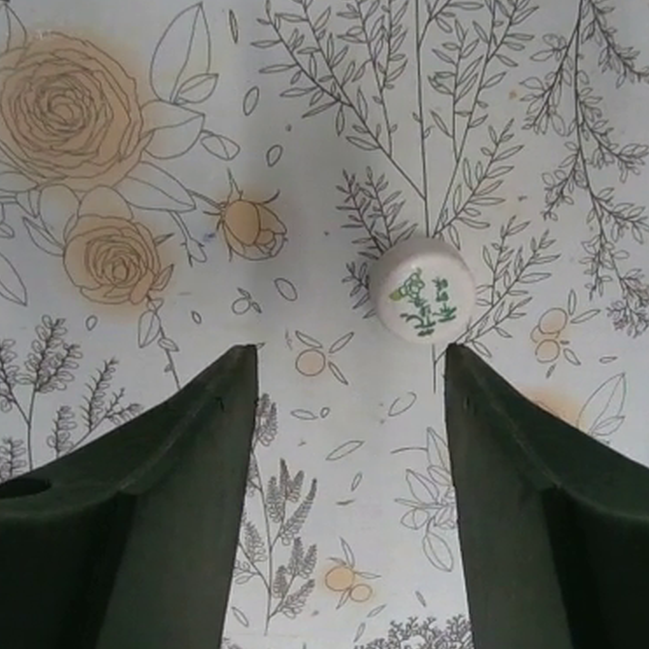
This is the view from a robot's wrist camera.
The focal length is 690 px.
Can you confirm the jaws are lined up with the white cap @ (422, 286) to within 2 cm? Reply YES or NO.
NO
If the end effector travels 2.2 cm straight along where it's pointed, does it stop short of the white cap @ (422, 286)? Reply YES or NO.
YES
